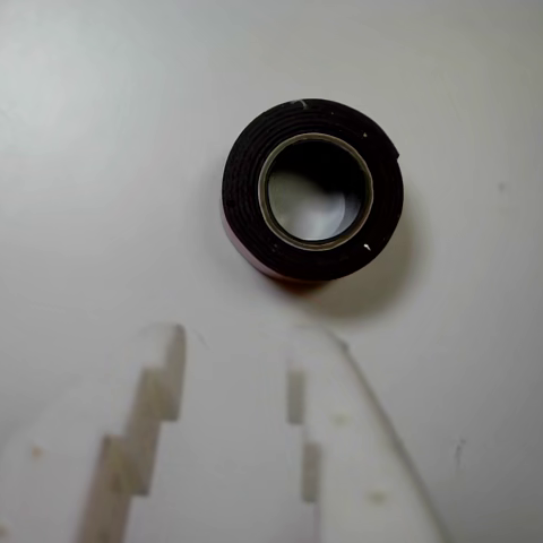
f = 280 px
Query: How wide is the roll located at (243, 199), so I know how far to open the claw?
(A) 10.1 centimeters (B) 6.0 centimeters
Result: A
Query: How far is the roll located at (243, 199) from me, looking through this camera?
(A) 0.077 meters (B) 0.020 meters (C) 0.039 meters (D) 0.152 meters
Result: D
